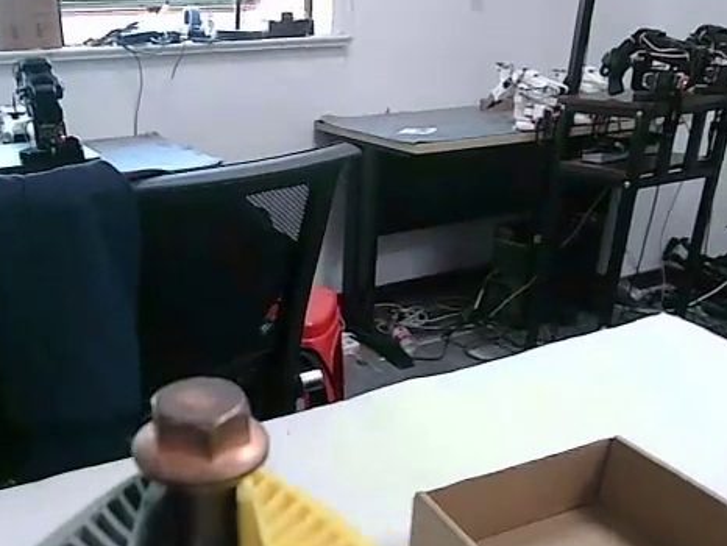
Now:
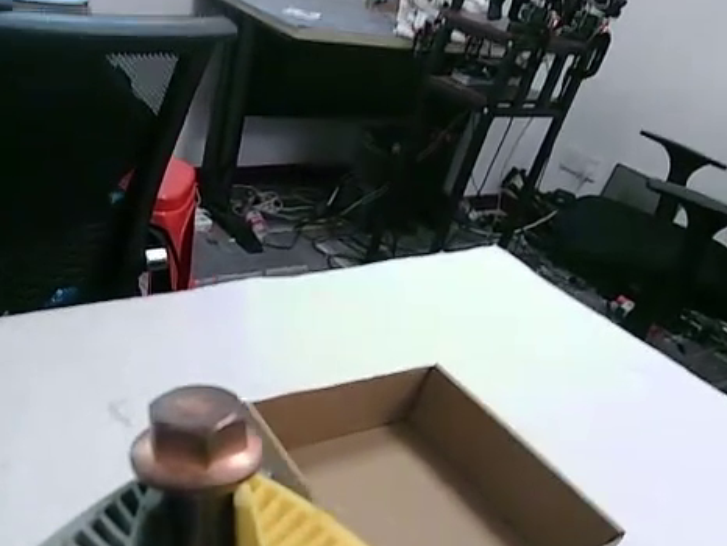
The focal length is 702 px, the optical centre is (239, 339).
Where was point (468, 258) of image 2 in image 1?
[635, 328]
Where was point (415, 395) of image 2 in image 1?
[599, 472]
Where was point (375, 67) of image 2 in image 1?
[500, 166]
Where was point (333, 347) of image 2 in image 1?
[501, 433]
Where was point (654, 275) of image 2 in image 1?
out of view
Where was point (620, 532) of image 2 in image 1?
out of view
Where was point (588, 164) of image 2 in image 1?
out of view
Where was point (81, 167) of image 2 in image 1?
[233, 300]
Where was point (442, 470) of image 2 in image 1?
out of view
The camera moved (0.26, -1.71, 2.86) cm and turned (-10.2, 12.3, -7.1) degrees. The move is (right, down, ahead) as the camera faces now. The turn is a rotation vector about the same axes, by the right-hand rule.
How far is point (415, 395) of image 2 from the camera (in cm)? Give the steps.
Match in image 1: (599, 472)
Lens distortion: small
With the camera's turn undone = (599, 472) rotated by (10.2, -12.3, 7.1) degrees = (410, 370)
Parallax in y = 370 - 395 = -25 px
Pixels from centre = 370 - 339 = 31 px
Depth = (focal length * move down - pixels from centre * move ahead) / parallax = (702 * (-1.71) - 31 * 2.86) / (-25) = (-1200.42 - 88.66) / (-25) = -1289.08 / (-25) = 51.6 cm
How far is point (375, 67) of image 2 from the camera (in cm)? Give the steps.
Match in image 1: (500, 166)
Lens distortion: small
With the camera's turn undone = (500, 166) rotated by (10.2, -12.3, 7.1) degrees = (375, 66)
Parallax in y = 66 - 67 = -1 px, too small to triangulate
Depth ~ 264.0 cm
